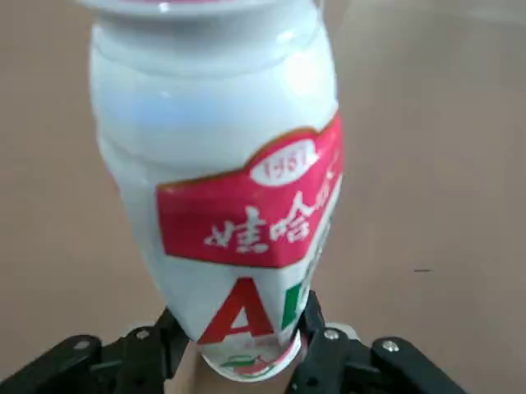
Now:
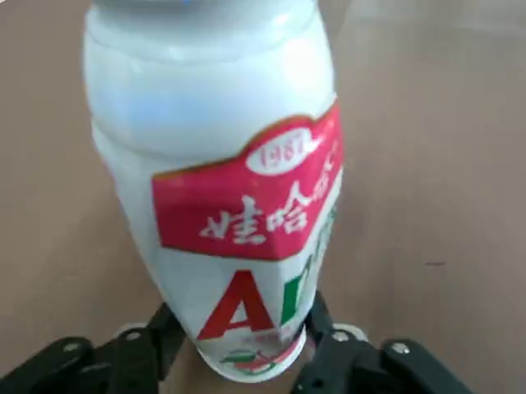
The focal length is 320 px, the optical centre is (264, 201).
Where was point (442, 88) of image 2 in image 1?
[443, 88]
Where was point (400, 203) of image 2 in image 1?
[395, 208]
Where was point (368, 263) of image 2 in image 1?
[361, 268]
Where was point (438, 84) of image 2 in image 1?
[439, 83]
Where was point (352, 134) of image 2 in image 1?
[350, 136]
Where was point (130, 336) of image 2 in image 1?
on the gripper
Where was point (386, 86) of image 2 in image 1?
[387, 86]
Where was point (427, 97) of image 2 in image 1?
[428, 97]
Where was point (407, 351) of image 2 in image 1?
on the gripper
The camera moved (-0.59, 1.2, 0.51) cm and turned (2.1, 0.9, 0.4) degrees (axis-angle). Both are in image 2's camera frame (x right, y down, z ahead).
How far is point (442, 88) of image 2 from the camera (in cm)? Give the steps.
Same point in image 1: (443, 88)
Lens distortion: small
With the camera's turn undone = (443, 88) rotated by (-2.1, -0.9, -0.4) degrees = (434, 101)
Parallax in y = 101 - 88 = 13 px
Pixels from centre = 101 - 201 = -100 px
Depth = (focal length * move down - pixels from centre * move ahead) / parallax = (320 * 1.2 - (-100) * 0.51) / 13 = (384 - (-51)) / 13 = 435 / 13 = 33.5 cm
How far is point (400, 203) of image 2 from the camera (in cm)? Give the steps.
Same point in image 1: (395, 208)
Lens distortion: small
With the camera's turn undone = (395, 208) rotated by (-2.1, -0.9, -0.4) degrees = (389, 219)
Parallax in y = 219 - 203 = 16 px
Pixels from centre = 219 - 201 = 18 px
Depth = (focal length * move down - pixels from centre * move ahead) / parallax = (320 * 1.2 - 18 * 0.51) / 16 = (384 - 9.18) / 16 = 374.82 / 16 = 23.4 cm
